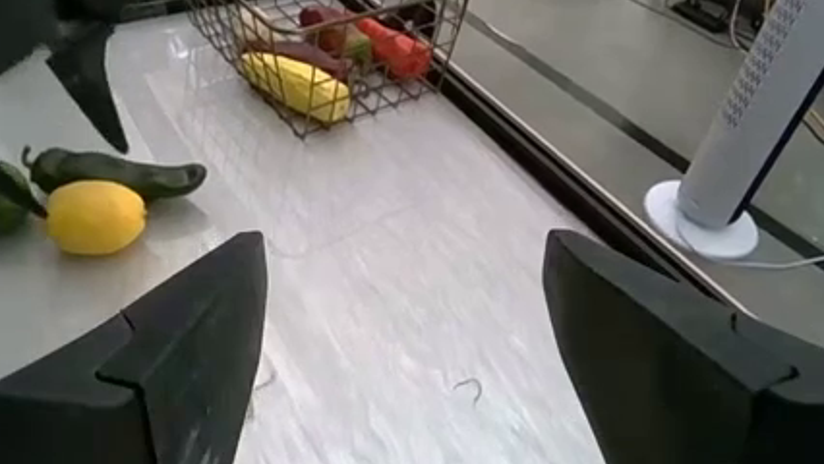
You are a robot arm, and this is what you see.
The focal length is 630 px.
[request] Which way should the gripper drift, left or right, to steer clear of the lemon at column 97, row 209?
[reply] right
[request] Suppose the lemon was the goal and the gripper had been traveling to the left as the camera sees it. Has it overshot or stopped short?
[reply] stopped short
